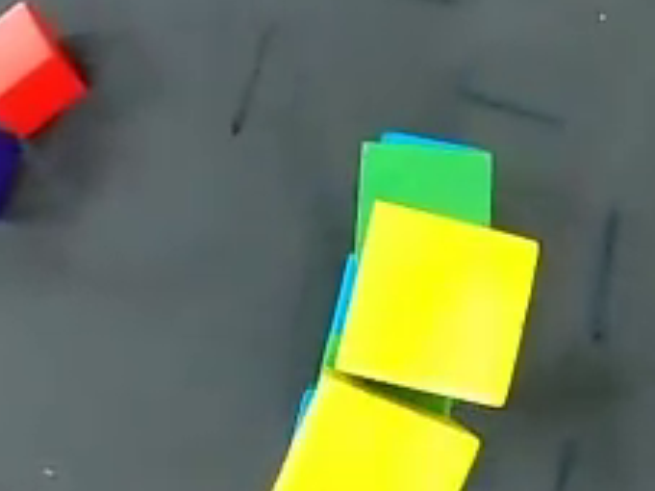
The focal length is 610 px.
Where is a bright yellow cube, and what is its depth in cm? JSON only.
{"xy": [442, 284], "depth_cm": 10.2}
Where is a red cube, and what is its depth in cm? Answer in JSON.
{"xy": [27, 79], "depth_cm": 16.3}
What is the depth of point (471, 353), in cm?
10.1
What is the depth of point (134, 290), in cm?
18.7
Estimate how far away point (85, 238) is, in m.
0.187
